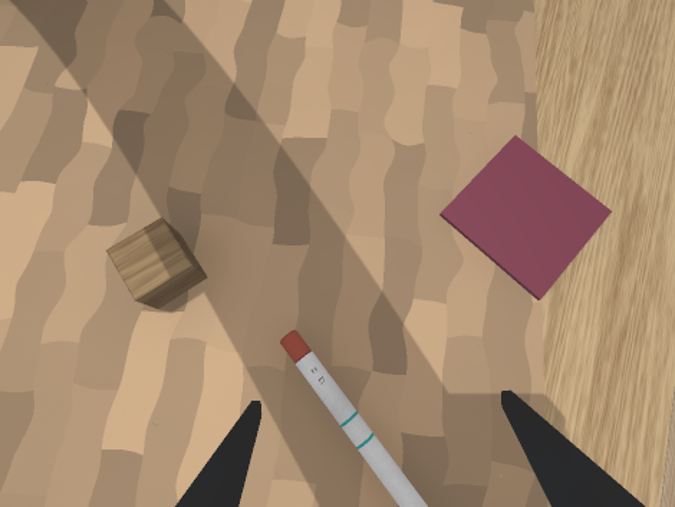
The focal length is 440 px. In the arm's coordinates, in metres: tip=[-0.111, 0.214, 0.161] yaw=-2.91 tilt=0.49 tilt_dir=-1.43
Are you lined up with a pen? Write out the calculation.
Pen: at (354, 424)
Going straight down, the gripper lands at: (369, 395)
Gap right in the picture: about -0.009 m
Gap up in the picture: about -0.012 m
Picture right, in the arm's axes = (cos(yaw), sin(yaw)) = (cos(-2.91), sin(-2.91)) = (-0.973, -0.230)
Picture up, in the arm's axes = (-sin(yaw), cos(yaw)) = (0.230, -0.973)
Move = gap right * picture right + gap up * picture up = -0.009 * (-0.973, -0.230) + (-0.012) * (0.230, -0.973) = (0.006, 0.014) m
New position = tip + move = (-0.111, 0.214) + (0.006, 0.014) = (-0.105, 0.228) m
Length of the move = sqrt(0.006^2 + 0.014^2) = 0.015 m
Lined up (within 0.02 m)? 0.015 < 0.02, so yes
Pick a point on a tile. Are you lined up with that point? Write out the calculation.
Tile: at (526, 216)
Going straight down, the gripper lands at: (369, 395)
Gap right in the picture: about 0.099 m
Gap up in the picture: about 0.097 m
Picture right, in the arm's axes = (cos(yaw), sin(yaw)) = (cos(-2.91), sin(-2.91)) = (-0.973, -0.230)
Picture up, in the arm's axes = (-sin(yaw), cos(yaw)) = (0.230, -0.973)
Move = gap right * picture right + gap up * picture up = 0.099 * (-0.973, -0.230) + 0.097 * (0.230, -0.973) = (-0.074, -0.117) m
New position = tip + move = (-0.111, 0.214) + (-0.074, -0.117) = (-0.185, 0.097) m
Length of the move = sqrt((-0.074)^2 + (-0.117)^2) = 0.138 m
Lined up (within 0.02 m)? 0.138 >= 0.02, so no
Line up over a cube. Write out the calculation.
Cube: at (157, 264)
Going straight down, the gripper lands at: (369, 395)
Gap right in the picture: about -0.104 m
Gap up in the picture: about 0.067 m
Picture right, in the arm's axes = (cos(yaw), sin(yaw)) = (cos(-2.91), sin(-2.91)) = (-0.973, -0.230)
Picture up, in the arm's axes = (-sin(yaw), cos(yaw)) = (0.230, -0.973)
Move = gap right * picture right + gap up * picture up = -0.104 * (-0.973, -0.230) + 0.067 * (0.230, -0.973) = (0.117, -0.041) m
New position = tip + move = (-0.111, 0.214) + (0.117, -0.041) = (0.006, 0.173) m
Length of the move = sqrt(0.117^2 + (-0.041)^2) = 0.124 m
Already lined up (within 0.02 m)? 0.124 >= 0.02, so no
